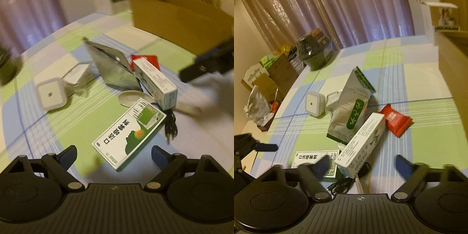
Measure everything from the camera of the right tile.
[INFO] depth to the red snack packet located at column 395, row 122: 256 mm
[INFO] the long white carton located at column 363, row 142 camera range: 212 mm
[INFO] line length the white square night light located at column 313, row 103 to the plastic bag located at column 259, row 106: 977 mm
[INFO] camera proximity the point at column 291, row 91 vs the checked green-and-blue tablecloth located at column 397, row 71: the checked green-and-blue tablecloth located at column 397, row 71
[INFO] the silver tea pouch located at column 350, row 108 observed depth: 255 mm
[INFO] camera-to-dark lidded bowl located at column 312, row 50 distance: 521 mm
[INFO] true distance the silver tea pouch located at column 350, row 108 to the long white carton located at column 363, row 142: 74 mm
